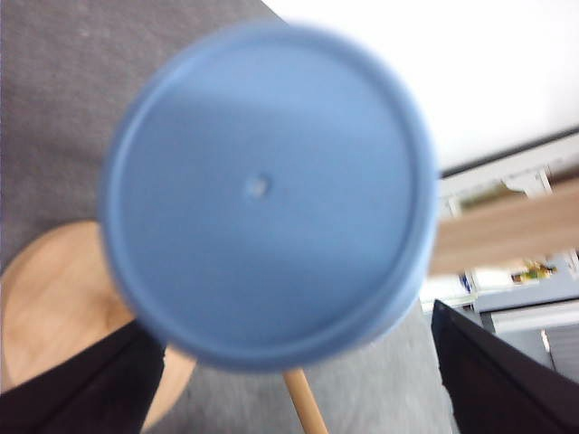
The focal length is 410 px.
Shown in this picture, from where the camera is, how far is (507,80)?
1.016m

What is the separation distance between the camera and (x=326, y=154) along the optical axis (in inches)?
3.19

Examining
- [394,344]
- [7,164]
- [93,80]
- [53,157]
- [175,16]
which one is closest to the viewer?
[7,164]

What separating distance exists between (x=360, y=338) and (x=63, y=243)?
257 mm

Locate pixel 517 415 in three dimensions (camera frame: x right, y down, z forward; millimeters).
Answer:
(43, 40, 82)

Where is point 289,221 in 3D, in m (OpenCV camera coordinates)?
(-0.002, 0.001, 0.079)

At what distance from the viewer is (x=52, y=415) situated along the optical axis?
73 mm

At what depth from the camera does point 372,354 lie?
611mm

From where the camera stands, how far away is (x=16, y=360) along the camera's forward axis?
0.230m

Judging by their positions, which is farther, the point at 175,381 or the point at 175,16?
the point at 175,16

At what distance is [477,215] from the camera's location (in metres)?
0.211

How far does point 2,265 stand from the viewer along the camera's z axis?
0.249 metres

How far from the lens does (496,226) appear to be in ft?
0.669

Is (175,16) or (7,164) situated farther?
(175,16)

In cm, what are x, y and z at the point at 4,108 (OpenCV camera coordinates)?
(-20.0, -7.2, 27.7)

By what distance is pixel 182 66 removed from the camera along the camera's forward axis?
3.33 inches

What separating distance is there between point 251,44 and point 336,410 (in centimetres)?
49.0

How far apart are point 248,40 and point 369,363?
0.578m

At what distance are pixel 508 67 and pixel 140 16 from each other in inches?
33.64

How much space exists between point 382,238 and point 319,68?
37mm

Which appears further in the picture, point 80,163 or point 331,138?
point 80,163

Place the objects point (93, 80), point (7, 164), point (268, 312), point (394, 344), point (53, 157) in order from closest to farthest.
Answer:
point (268, 312) < point (7, 164) < point (53, 157) < point (93, 80) < point (394, 344)
